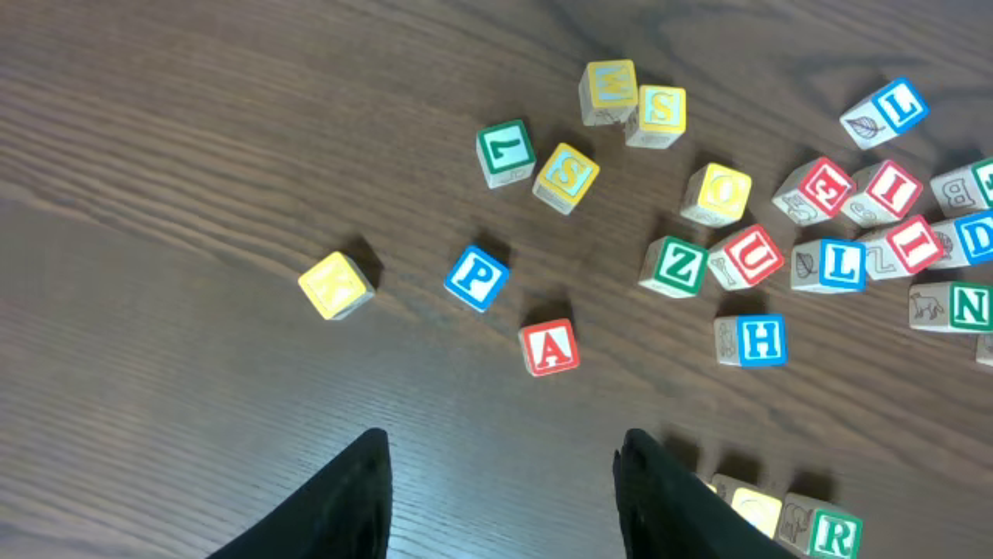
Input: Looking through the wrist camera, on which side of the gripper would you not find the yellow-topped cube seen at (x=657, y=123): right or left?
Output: left
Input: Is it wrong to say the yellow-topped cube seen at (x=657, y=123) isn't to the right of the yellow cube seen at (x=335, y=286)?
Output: yes
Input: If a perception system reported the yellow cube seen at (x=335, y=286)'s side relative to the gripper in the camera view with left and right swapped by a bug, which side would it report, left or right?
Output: right
